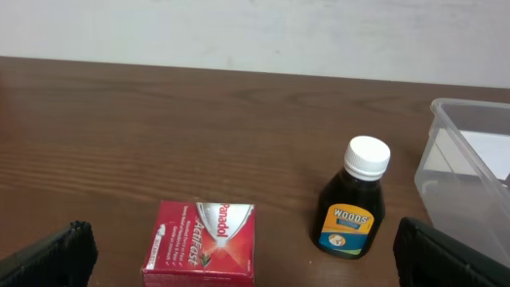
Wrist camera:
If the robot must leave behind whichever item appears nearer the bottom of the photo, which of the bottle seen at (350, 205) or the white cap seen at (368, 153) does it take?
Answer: the white cap
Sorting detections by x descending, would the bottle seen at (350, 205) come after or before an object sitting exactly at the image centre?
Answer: before
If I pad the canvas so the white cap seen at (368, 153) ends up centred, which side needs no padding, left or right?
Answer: left
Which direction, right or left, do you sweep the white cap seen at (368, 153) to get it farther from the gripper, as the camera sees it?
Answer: right
